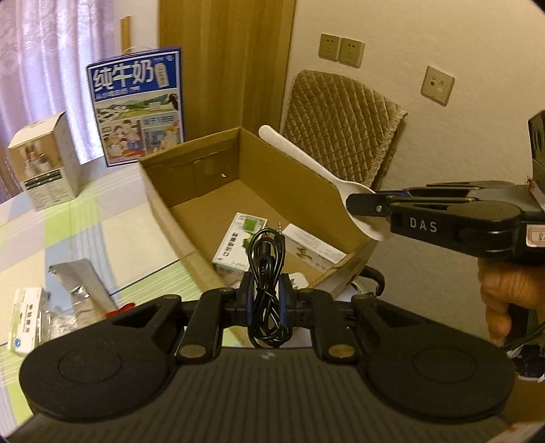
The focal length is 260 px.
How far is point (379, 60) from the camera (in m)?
0.59
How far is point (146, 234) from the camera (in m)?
0.43
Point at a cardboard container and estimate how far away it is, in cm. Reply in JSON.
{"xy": [57, 180], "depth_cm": 41.7}
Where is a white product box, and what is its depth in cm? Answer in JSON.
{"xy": [318, 254], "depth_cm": 38.2}
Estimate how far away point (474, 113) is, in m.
0.45
